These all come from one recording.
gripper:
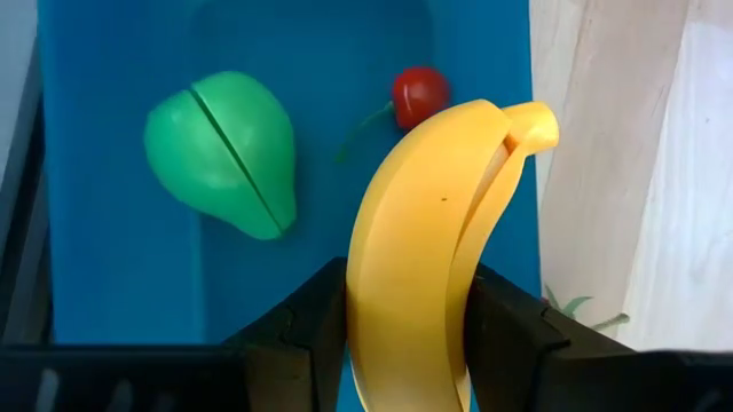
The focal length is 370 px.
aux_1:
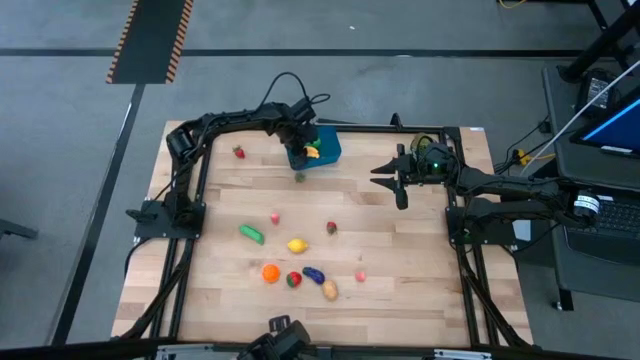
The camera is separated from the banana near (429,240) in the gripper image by 7.2 cm.
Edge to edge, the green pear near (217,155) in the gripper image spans 4.6 cm.
